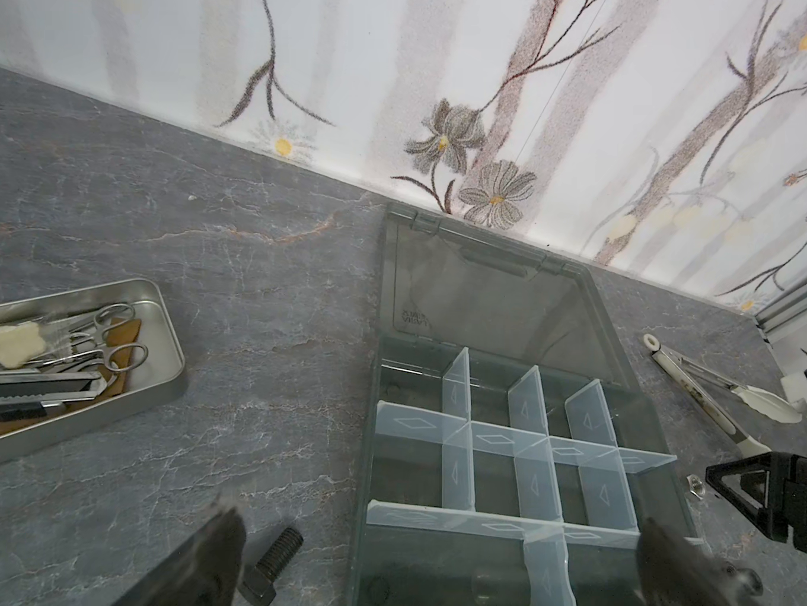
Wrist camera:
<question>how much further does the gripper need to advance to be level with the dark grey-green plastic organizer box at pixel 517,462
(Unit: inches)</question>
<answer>7.9 in</answer>
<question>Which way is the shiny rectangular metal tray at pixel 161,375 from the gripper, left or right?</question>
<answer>Left</answer>
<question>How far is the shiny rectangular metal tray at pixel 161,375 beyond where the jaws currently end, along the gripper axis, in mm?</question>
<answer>182 mm</answer>
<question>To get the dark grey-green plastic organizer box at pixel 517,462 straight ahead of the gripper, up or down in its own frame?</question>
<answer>Down</answer>
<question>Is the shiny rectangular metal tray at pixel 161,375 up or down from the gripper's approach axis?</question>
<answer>Down</answer>
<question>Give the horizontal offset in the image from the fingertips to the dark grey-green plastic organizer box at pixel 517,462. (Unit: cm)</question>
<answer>Right by 7.6 cm</answer>
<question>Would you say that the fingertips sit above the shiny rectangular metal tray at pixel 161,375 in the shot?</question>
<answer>No</answer>
